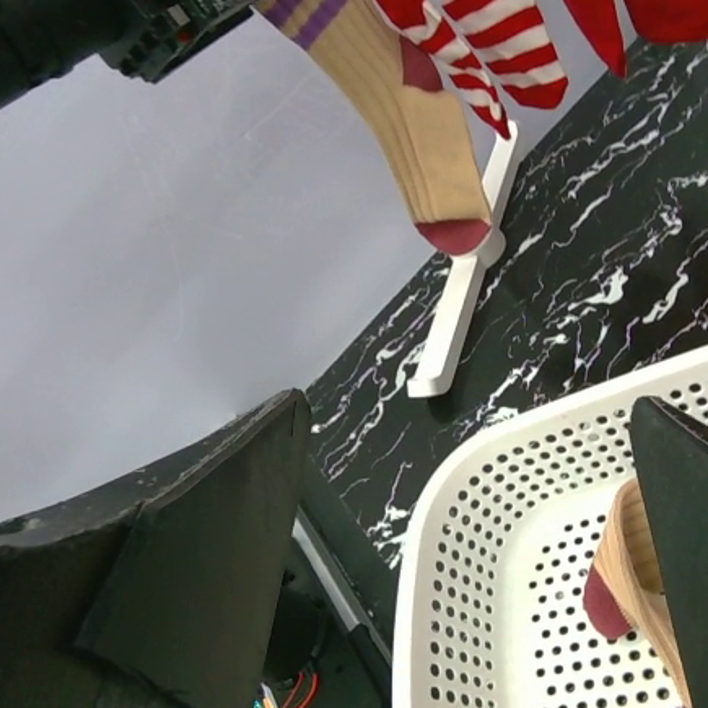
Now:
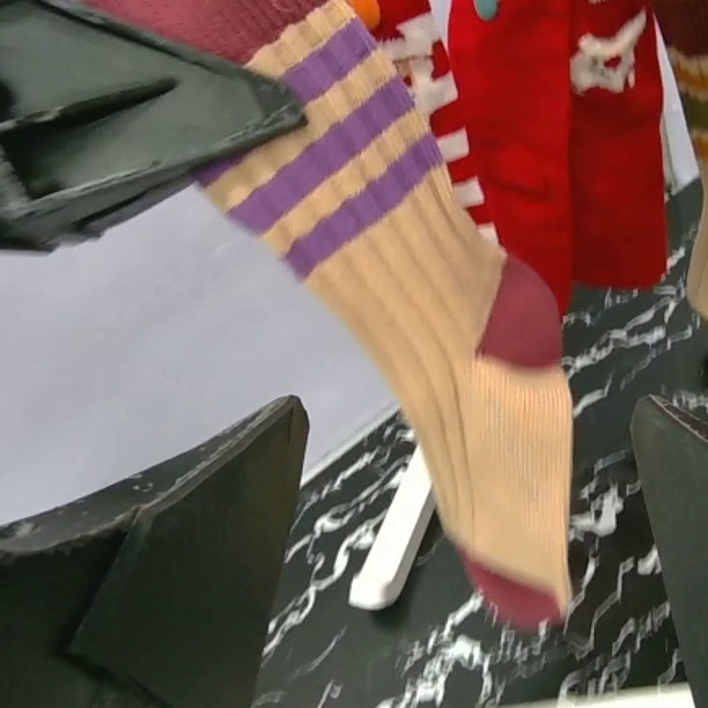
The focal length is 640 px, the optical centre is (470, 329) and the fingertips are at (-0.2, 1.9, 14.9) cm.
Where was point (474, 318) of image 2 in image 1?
[397, 64]
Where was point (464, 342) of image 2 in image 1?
[396, 79]
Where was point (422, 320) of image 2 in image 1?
[372, 67]
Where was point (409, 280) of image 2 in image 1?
[361, 45]
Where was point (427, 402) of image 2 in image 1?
[387, 125]
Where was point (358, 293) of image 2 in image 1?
[336, 55]
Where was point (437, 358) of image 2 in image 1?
[385, 93]
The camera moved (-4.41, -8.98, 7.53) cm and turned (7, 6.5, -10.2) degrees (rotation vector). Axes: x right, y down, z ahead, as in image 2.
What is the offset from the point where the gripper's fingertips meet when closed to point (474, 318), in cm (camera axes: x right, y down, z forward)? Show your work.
In image 1: (397, 64)
Lens distortion: small
Without the rotation = (397, 64) rotated by (-7, -6.5, 10.2) degrees = (368, 133)
Parallax in y = 133 - 318 = -185 px
Pixels from centre = 133 - 329 = -196 px
Depth = (focal length * move down - pixels from centre * move ahead) / parallax = (640 * (-8.98) - (-196) * 7.53) / (-185) = (-5747.2 - (-1475.88)) / (-185) = -4271.32 / (-185) = 23.1 cm
Right of the camera = (x - centre x) * depth / focal length = (474 - 470) * 23.1 / 640 = 0.1 cm
Down from the camera = (y - centre y) * depth / focal length = (318 - 329) * 23.1 / 640 = -0.4 cm
From the fingertips = (right, down, depth) - fingertips = (0.1, -0.4, 23.1) - (-0.2, 1.9, 14.9) = (0.3, -2.3, 8.2) cm
Between the fingers? no
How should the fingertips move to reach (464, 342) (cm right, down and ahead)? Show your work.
In image 1: (396, 79)
Lens distortion: small
Without the rotation = (396, 79) rotated by (-7, -6.5, 10.2) degrees = (364, 147)
Parallax in y = 147 - 342 = -195 px
Pixels from centre = 147 - 329 = -182 px
Depth = (focal length * move down - pixels from centre * move ahead) / parallax = (640 * (-8.98) - (-182) * 7.53) / (-195) = (-5747.2 - (-1370.46)) / (-195) = -4376.74 / (-195) = 22.4 cm
Right of the camera = (x - centre x) * depth / focal length = (464 - 470) * 22.4 / 640 = -0.2 cm
Down from the camera = (y - centre y) * depth / focal length = (342 - 329) * 22.4 / 640 = 0.5 cm
From the fingertips = (right, down, depth) - fingertips = (-0.2, 0.5, 22.4) - (-0.2, 1.9, 14.9) = (0.0, -1.4, 7.5) cm
Between the fingers? no
